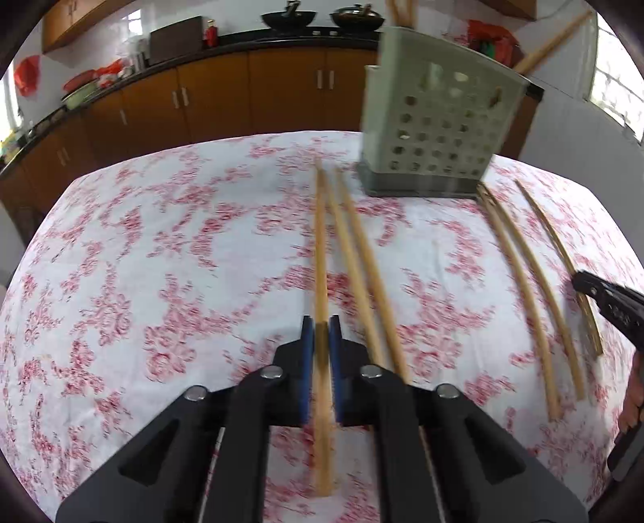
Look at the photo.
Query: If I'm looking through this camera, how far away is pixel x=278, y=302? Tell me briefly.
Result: Looks like 13.8 cm.
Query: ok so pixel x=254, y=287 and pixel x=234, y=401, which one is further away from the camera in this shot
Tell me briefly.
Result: Pixel x=254, y=287 lies farther out.
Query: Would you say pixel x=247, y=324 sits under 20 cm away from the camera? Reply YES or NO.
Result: YES
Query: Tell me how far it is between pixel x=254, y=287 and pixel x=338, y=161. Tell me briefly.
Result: Best guess: 16.0 cm.
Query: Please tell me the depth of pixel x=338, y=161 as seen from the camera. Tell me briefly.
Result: Roughly 23.7 cm from the viewpoint.
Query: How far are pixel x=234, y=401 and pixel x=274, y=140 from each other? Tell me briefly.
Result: 27.1 cm or so.
